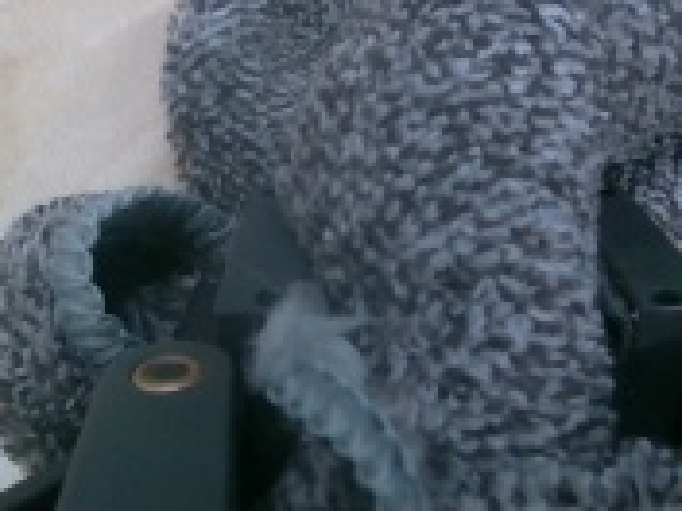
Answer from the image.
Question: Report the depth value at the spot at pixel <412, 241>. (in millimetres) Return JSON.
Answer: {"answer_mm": 73}

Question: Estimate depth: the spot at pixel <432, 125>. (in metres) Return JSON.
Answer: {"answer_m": 0.075}

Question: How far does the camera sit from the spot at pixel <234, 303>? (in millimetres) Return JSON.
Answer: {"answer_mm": 79}

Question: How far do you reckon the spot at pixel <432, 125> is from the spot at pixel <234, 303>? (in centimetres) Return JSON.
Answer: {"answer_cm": 2.4}

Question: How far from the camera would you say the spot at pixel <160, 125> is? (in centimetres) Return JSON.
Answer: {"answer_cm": 14.1}

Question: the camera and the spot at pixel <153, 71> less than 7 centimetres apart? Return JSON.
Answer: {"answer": false}

